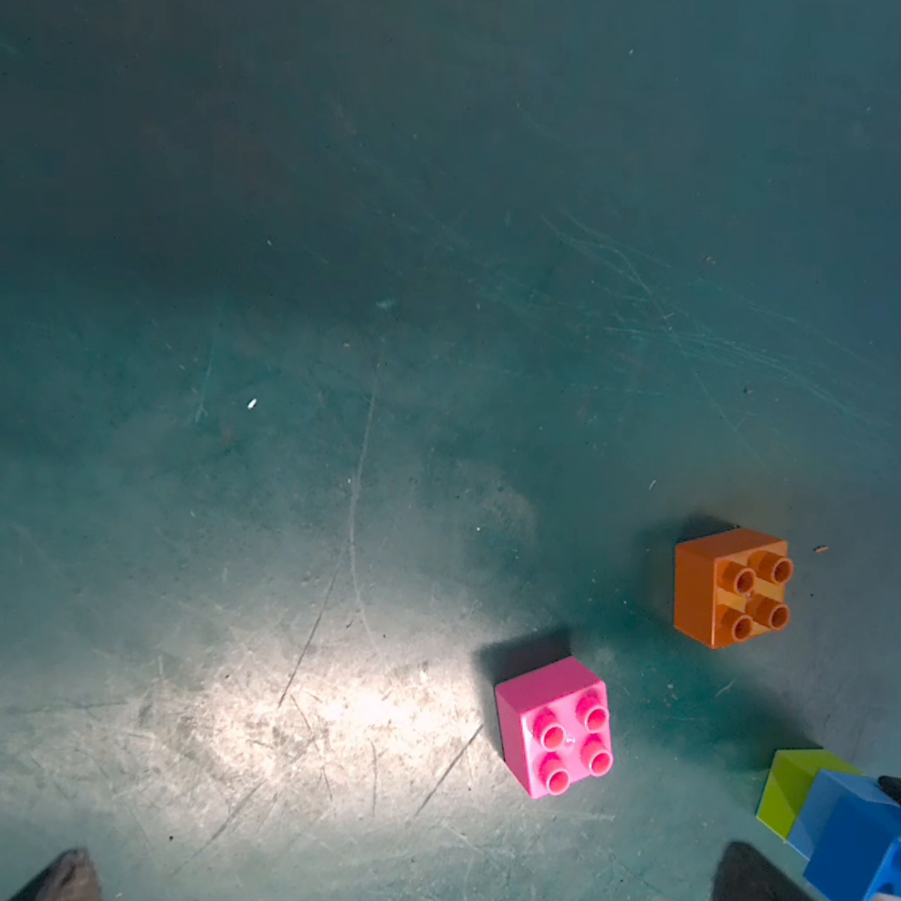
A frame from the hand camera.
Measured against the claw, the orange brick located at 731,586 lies right.
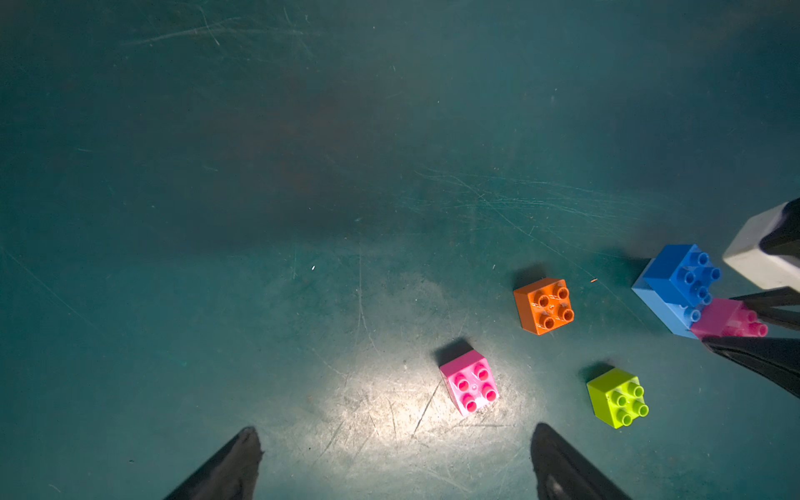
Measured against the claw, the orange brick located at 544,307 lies right.
